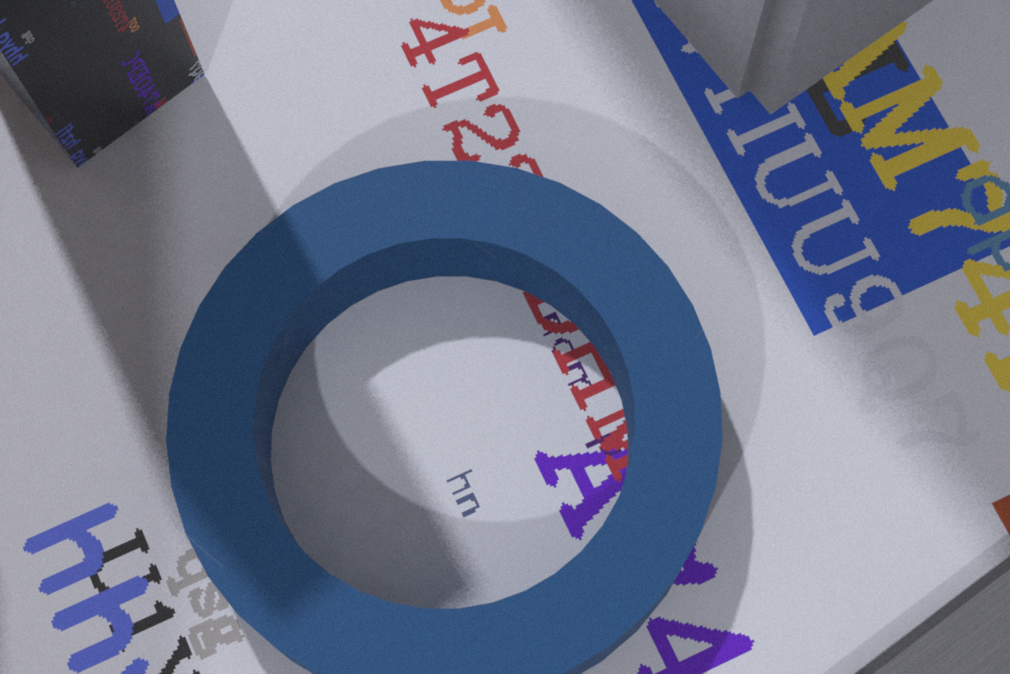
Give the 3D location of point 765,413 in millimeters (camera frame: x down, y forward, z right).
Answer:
(16, 359, 56)

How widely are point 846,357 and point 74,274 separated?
169 mm

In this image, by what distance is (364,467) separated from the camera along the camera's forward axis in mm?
357

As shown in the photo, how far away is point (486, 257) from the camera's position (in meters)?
0.355

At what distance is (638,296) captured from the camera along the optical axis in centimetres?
34.2

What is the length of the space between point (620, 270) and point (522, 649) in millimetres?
79

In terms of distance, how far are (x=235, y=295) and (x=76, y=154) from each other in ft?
0.192

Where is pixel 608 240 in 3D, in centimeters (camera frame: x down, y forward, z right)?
(-2.0, 34.5, 2.1)

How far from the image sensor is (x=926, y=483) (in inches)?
13.94

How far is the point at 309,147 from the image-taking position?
0.378 m

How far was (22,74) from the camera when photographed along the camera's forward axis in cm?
33.3

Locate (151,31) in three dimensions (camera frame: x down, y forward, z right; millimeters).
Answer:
(-64, 353, -74)

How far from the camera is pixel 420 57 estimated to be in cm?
38.5

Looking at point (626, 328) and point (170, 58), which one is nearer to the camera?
point (626, 328)

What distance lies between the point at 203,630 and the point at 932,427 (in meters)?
0.159

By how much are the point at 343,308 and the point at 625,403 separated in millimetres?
65

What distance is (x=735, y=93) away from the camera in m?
0.380

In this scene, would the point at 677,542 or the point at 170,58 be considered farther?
the point at 170,58

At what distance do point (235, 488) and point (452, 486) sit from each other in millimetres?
48

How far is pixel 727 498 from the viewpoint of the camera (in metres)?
0.354
